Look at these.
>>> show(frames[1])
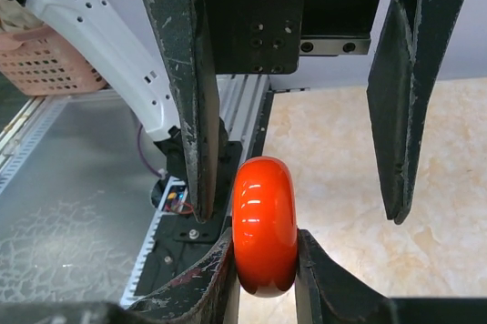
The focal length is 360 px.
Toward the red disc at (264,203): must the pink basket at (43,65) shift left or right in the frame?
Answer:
Right.
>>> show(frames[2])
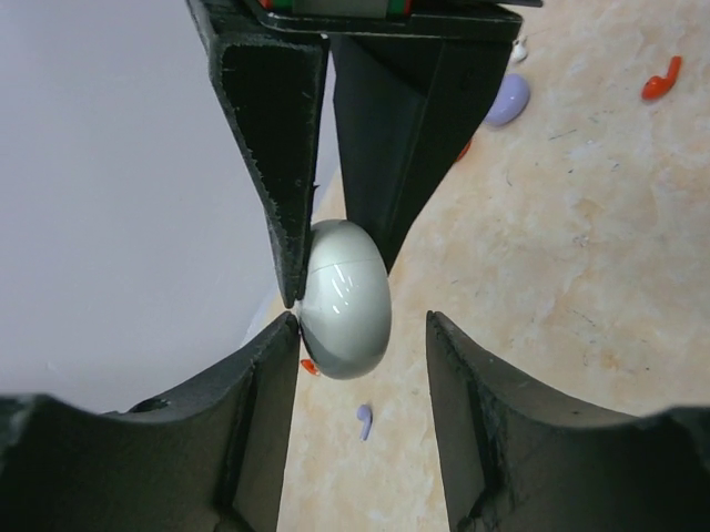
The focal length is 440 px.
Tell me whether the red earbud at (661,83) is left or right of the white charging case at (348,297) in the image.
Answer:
Right.
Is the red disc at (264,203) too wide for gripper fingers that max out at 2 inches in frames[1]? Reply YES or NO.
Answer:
NO.
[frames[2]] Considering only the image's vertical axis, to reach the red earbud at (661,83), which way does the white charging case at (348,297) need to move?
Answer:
Up.
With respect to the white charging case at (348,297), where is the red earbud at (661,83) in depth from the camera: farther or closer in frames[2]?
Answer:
Farther.
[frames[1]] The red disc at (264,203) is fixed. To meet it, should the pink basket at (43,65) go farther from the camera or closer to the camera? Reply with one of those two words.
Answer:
Closer.
